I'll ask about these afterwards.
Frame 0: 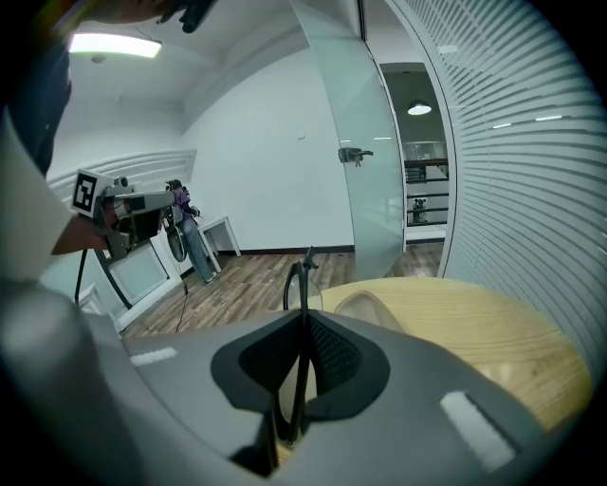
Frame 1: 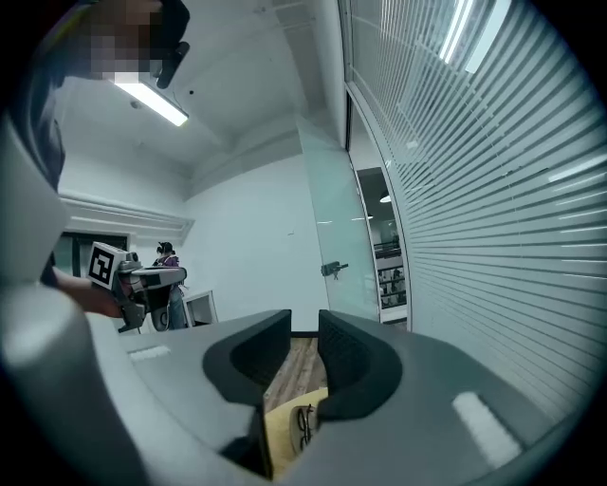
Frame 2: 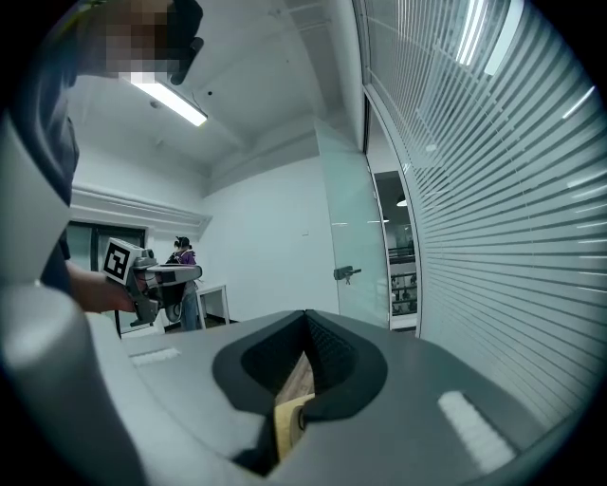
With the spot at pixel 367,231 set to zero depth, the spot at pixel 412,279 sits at 0.36 meters.
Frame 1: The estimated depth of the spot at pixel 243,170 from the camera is 2.12 meters.
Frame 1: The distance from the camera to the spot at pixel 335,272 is 0.94 meters.
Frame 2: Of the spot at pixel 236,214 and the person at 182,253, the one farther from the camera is the spot at pixel 236,214.
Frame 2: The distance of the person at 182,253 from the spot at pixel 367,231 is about 2.36 meters.
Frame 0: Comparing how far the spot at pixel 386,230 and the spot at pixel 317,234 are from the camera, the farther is the spot at pixel 317,234.
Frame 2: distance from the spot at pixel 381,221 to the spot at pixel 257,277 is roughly 1.86 meters
